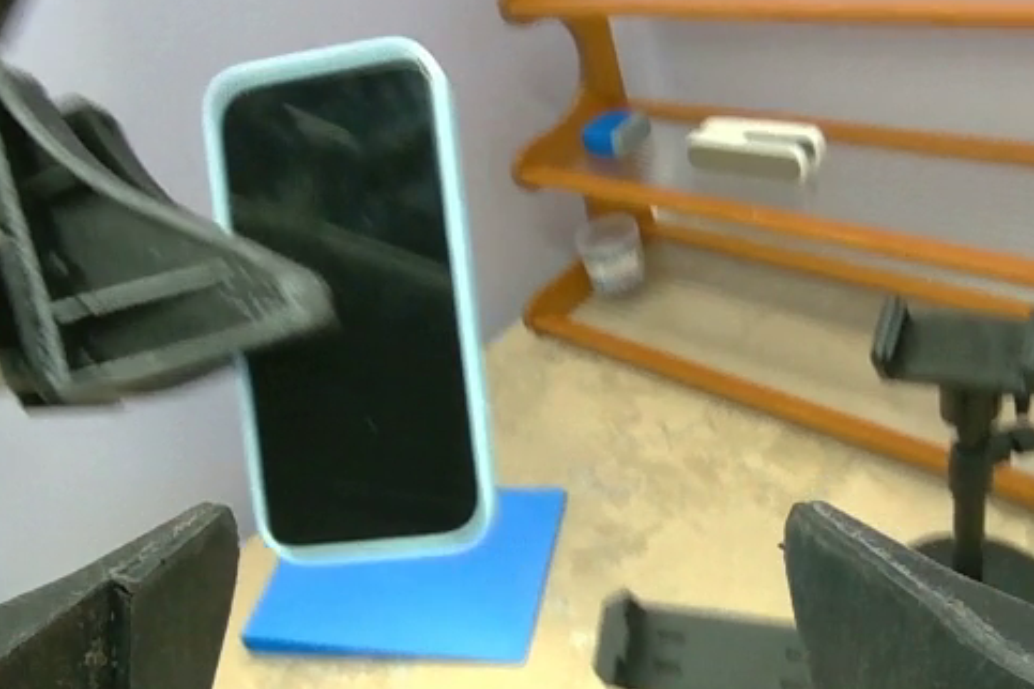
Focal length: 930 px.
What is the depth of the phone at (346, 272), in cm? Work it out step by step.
Physical span ≈ 15.0 cm
Endpoints: (319, 50), (382, 556)
Span in the image = √((382 - 319)² + (556 - 50)²) = 510 px
Distance from the camera = focal length × physical span / span in the image = 930 × 15.0 / 510 = 27.4 cm
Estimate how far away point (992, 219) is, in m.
0.66
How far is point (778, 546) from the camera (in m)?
0.64
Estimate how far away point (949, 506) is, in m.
0.63
